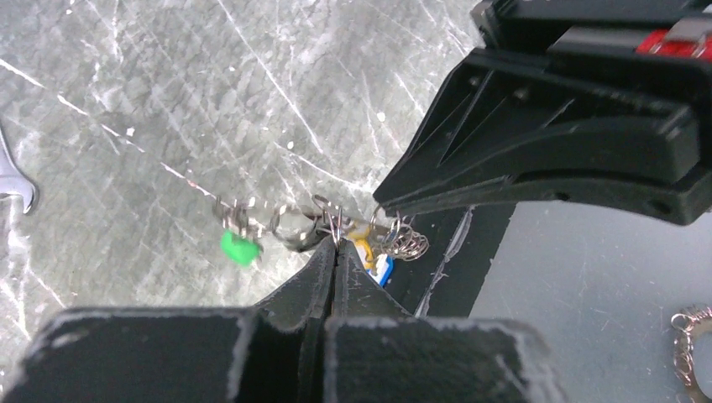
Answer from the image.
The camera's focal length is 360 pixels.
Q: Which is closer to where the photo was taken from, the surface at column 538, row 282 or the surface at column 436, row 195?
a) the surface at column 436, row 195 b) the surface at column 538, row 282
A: a
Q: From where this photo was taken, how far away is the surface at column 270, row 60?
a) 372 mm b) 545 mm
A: a
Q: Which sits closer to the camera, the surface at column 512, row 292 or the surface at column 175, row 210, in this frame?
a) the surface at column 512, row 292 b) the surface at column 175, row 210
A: b
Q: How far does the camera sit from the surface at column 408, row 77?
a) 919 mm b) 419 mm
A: b
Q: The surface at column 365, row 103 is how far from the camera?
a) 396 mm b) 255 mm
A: a
